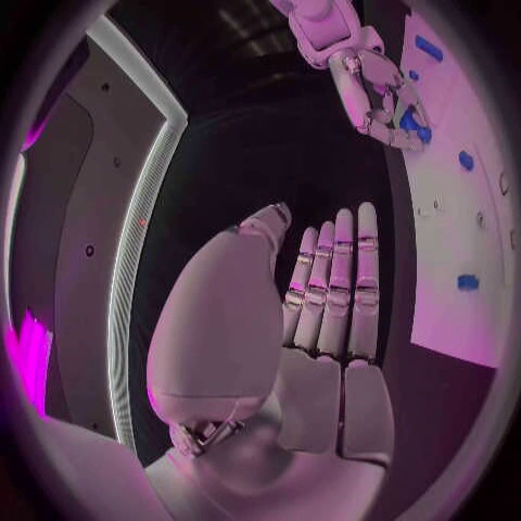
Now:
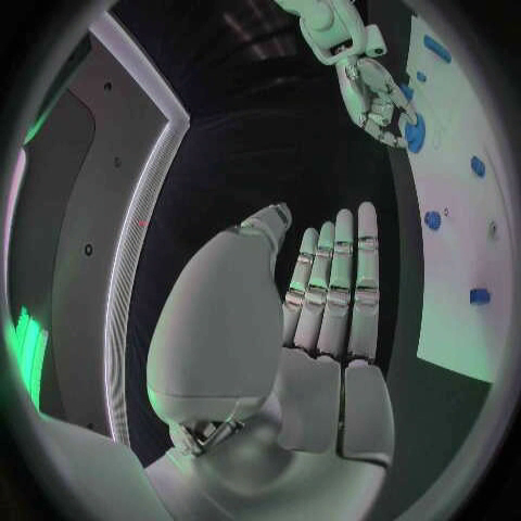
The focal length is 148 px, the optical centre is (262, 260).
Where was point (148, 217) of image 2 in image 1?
[148, 217]
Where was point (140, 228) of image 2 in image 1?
[140, 228]
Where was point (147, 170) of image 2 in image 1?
[145, 170]
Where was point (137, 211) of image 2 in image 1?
[136, 211]
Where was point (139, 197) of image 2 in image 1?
[138, 196]
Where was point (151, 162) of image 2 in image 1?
[150, 161]
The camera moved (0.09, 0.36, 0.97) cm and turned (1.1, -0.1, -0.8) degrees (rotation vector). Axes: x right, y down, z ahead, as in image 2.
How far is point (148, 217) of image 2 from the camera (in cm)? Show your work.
Match in image 1: (148, 217)
Lens distortion: too large to triangulate
Estimated depth ≈ 96.5 cm
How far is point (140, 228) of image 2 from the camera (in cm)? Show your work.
Match in image 1: (140, 228)
Lens distortion: too large to triangulate
Estimated depth ≈ 91.8 cm
